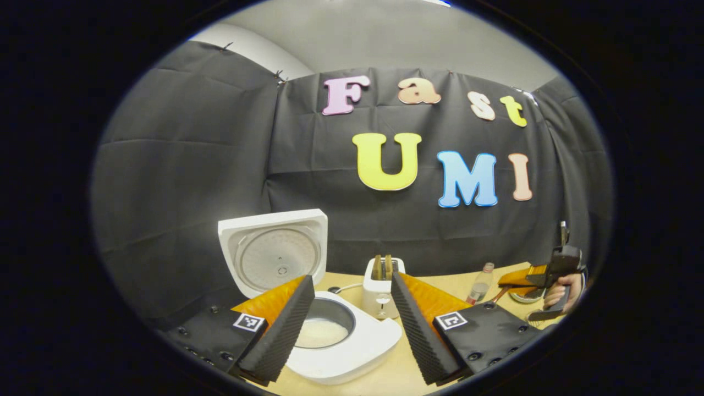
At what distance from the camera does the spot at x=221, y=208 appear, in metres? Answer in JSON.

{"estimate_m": 0.679}

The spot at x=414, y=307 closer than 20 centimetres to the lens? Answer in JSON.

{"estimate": true}

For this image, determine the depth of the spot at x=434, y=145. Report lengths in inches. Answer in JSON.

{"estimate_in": 32.5}

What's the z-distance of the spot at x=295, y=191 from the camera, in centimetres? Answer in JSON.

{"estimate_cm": 96.4}

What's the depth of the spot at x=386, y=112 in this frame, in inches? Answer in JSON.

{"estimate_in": 33.9}

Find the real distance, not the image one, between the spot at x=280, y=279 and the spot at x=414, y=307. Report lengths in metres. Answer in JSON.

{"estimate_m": 0.415}

